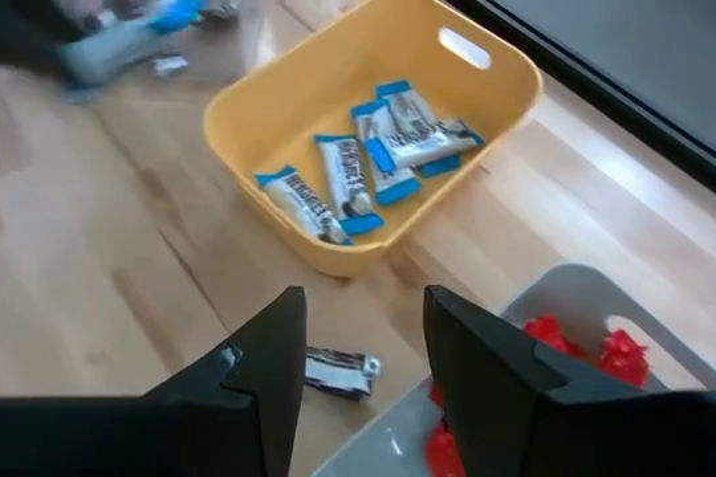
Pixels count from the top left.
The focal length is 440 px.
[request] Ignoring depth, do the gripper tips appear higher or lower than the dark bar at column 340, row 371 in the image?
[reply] Higher.
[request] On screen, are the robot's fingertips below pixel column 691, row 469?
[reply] No.
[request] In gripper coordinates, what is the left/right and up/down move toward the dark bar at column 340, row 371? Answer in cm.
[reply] Left 0.7 cm, then down 11.3 cm.
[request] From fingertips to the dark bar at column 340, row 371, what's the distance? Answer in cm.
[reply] Approximately 16.5 cm.
